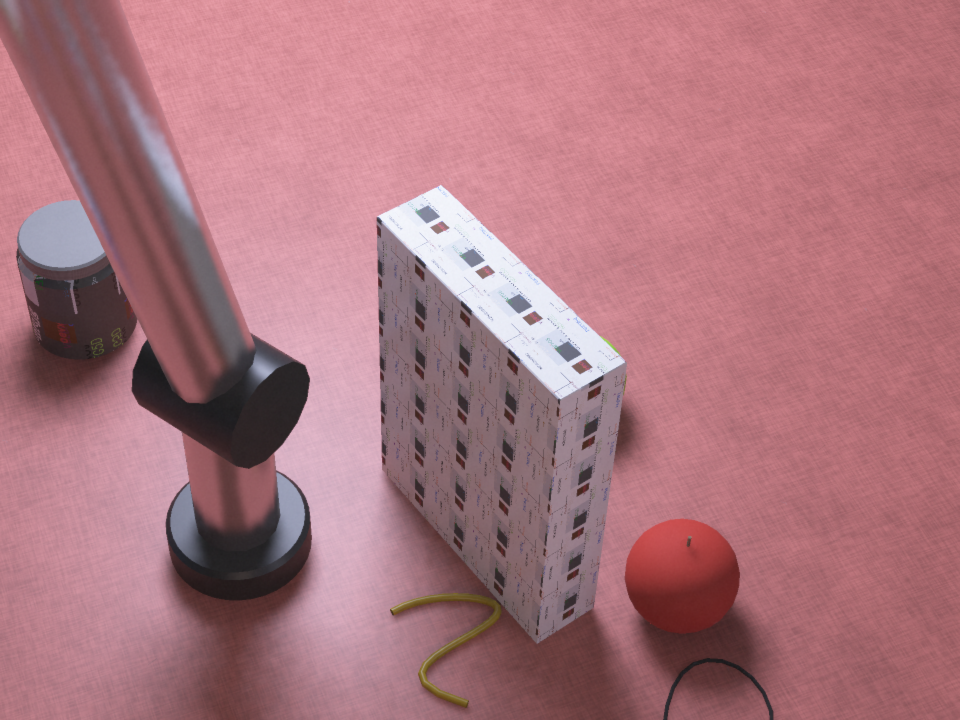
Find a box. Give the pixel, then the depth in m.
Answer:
(495, 410), 1.202 m

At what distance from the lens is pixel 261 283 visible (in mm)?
1562

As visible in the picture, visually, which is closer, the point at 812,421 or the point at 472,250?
the point at 472,250

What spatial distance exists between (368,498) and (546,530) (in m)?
0.232

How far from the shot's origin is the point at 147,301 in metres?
1.093

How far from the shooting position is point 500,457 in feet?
4.037

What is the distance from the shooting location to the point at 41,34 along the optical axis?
0.884 meters

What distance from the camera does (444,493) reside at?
1345 millimetres

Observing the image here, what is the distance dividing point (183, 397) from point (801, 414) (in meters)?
0.542

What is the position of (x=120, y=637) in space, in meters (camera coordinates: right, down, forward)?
(-0.264, 0.204, 1.323)

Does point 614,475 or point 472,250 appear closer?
point 472,250

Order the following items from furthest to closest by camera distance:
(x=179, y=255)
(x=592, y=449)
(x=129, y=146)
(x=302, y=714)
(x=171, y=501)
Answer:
(x=171, y=501)
(x=302, y=714)
(x=592, y=449)
(x=179, y=255)
(x=129, y=146)

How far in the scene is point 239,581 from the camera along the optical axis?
1.324 metres

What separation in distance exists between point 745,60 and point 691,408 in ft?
1.498

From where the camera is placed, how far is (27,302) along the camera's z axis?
1.471 m

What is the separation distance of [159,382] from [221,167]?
485mm

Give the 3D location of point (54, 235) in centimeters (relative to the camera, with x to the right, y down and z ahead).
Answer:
(-34.0, -10.0, 143.9)

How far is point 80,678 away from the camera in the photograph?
1.300 m
